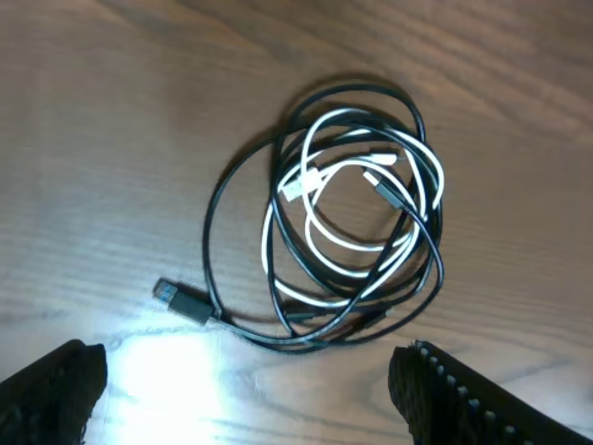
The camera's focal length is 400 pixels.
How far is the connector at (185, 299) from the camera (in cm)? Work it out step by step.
Actual size ≈ 4.2 cm
Edge pixels: (155, 284), (212, 313)
Size in pixels = √((212 - 155)² + (313 - 284)²) = 64 px
Distance from the camera = focal length × actual size / size in pixels = 400 × 4.2 / 64 = 26.2 cm
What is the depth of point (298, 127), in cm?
26.0
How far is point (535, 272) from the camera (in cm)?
32.3
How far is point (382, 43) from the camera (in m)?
0.26
